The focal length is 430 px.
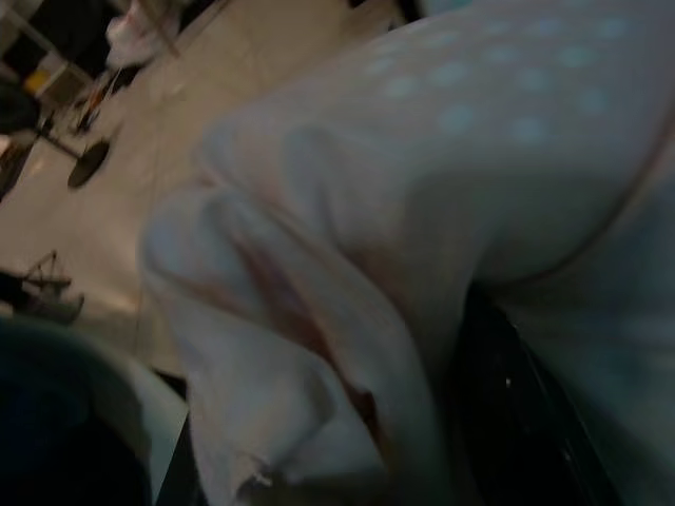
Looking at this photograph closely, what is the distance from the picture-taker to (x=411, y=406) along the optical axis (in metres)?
0.06

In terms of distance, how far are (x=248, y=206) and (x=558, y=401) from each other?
59 millimetres

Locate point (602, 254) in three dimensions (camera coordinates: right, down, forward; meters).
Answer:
(0.052, 0.001, 0.085)

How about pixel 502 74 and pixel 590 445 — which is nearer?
pixel 590 445

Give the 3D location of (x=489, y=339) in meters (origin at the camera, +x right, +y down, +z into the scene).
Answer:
(0.024, 0.014, 0.070)

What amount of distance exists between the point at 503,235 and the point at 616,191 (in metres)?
0.03

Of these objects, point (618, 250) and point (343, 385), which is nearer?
point (343, 385)

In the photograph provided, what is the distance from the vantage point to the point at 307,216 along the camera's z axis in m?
0.07

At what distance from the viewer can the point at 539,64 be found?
8.7 centimetres

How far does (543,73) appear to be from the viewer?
85mm

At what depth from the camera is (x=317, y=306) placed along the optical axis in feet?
0.21

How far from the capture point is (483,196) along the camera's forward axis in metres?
0.07

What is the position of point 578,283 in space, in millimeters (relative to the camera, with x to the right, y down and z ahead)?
(47, 6, 86)

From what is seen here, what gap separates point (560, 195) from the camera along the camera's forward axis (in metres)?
0.08

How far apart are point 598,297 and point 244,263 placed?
0.07 m

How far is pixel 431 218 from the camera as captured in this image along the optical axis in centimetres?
7.2

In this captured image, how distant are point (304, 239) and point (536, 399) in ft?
0.14

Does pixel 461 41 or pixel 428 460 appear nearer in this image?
pixel 428 460

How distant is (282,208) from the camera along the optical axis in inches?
3.00

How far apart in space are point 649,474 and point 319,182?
0.08 meters

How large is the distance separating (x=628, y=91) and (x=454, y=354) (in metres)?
0.06
